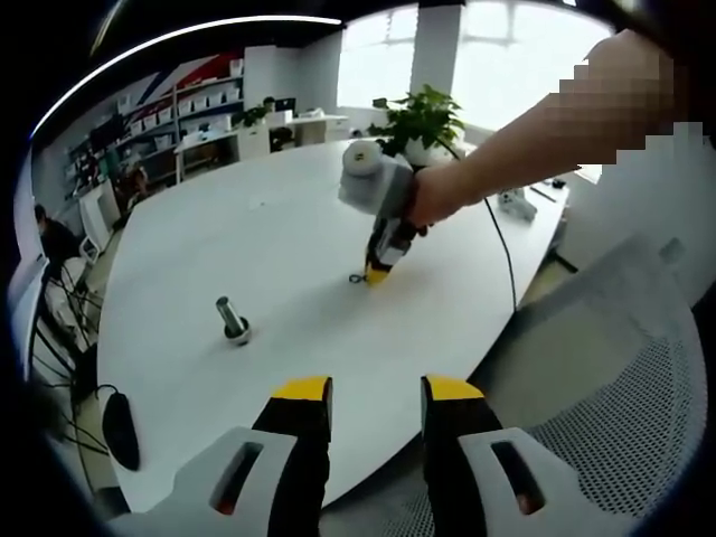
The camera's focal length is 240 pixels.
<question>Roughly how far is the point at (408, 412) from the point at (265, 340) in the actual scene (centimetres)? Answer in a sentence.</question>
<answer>That's roughly 19.3 cm.</answer>
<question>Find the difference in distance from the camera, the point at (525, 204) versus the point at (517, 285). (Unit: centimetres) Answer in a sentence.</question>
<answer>That's about 22.4 cm.</answer>
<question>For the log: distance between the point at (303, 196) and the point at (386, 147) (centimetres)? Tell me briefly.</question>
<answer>Somewhere around 44.8 cm.</answer>
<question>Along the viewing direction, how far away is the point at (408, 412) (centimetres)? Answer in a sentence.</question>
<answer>The point at (408, 412) sits about 22.1 cm away.</answer>
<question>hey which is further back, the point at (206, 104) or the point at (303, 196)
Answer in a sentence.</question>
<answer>That's the point at (206, 104).</answer>
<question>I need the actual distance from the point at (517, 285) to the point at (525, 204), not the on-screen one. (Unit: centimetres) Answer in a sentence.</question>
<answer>I'd say 38.8 cm.</answer>
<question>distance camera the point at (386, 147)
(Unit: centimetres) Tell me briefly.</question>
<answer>About 84.0 cm from the camera.</answer>
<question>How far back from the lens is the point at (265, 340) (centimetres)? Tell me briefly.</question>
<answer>Around 27.2 cm.</answer>
